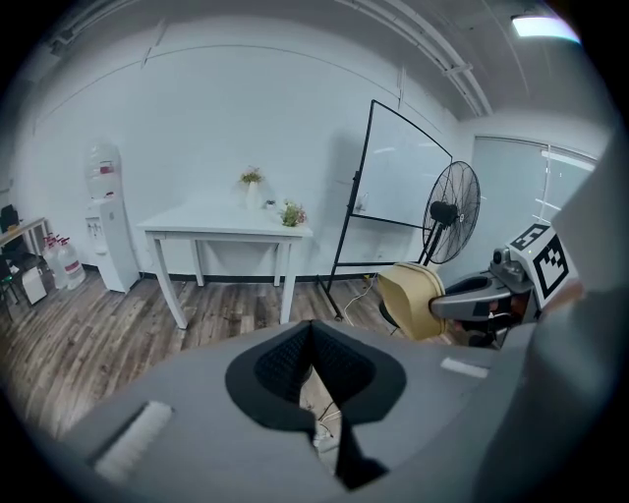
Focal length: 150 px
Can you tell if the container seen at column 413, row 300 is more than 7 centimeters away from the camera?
yes

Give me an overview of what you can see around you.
I'm in a white-walled room with a wood-look floor, where a white table with plants on it stands near a water dispenser. To the right are a whiteboard on a black stand, a black fan, and another gripper with black-and-white markers by a beige container. My own gripper is in the foreground.

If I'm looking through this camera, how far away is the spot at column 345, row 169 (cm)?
123 centimeters

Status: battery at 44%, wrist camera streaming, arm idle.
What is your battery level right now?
My battery is at 44%.

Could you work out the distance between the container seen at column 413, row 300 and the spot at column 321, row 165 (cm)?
126 centimeters

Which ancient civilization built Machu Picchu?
Machu Picchu was built by the Inca civilization.

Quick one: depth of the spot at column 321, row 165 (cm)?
117 centimeters

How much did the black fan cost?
I can't tell what the fan cost from the photo.

